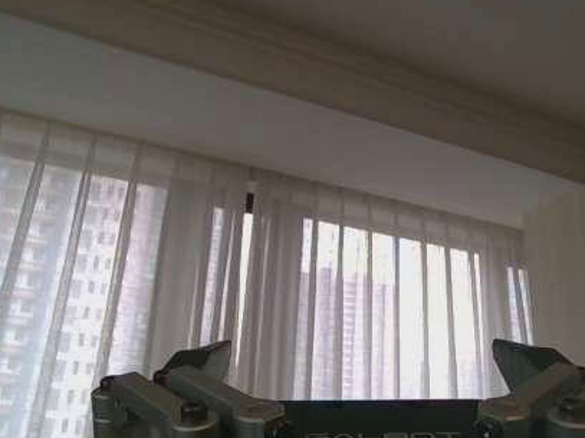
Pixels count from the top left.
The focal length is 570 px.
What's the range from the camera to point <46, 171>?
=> 2.47 metres.
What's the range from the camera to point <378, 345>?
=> 2.86 metres.
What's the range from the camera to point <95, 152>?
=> 2.58 metres.
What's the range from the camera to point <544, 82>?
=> 2.21 metres.
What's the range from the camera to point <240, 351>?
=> 2.50 metres.
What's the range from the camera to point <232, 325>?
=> 2.60 metres.
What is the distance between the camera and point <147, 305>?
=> 2.47 metres.
